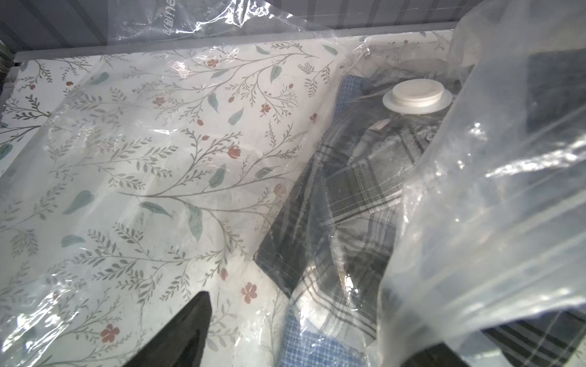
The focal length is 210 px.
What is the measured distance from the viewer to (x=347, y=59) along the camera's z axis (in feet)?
1.064

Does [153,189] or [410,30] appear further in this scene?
[410,30]

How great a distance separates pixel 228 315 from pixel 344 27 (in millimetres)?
453

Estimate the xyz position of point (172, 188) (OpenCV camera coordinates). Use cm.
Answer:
(-14.1, 0.6, 24.1)

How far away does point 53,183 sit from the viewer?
23.5 centimetres

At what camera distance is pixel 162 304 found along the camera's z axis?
7.91 inches

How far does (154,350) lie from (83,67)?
0.397 m

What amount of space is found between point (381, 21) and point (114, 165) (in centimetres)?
47.4

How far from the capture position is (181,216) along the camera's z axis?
0.756 feet

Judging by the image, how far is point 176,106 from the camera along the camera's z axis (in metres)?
0.278

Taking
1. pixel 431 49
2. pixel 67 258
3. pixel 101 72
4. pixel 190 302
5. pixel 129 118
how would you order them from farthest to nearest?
pixel 431 49, pixel 101 72, pixel 129 118, pixel 67 258, pixel 190 302

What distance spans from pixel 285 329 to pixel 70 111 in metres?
0.363

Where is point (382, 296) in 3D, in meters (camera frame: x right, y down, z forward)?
(0.038, 0.045, 0.088)

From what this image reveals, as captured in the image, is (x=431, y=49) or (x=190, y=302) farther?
(x=431, y=49)

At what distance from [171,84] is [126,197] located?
157mm

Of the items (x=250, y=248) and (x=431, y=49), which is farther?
(x=431, y=49)

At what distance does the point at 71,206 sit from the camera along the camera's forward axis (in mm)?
227

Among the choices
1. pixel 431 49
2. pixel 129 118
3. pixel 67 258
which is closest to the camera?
pixel 67 258

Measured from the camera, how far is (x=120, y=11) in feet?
0.954

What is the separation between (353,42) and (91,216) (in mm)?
422

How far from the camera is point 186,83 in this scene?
11.53 inches

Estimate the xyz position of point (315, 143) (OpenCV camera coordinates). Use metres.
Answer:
(0.029, -0.049, 0.270)

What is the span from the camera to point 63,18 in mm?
287
